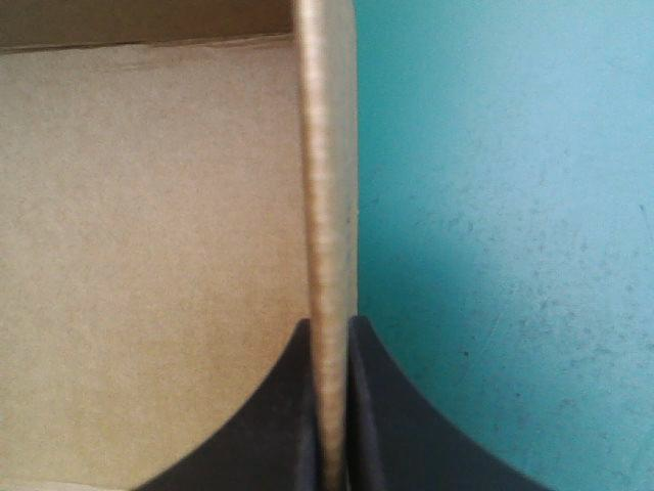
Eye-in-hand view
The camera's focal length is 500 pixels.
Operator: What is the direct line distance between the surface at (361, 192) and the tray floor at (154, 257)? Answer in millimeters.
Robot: 161
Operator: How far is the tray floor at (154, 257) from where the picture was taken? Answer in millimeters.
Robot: 198
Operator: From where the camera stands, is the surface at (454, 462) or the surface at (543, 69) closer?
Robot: surface at (454, 462)
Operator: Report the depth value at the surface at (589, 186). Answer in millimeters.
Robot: 277
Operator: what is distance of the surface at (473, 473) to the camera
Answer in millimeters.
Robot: 63
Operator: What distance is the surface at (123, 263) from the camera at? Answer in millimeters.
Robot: 201
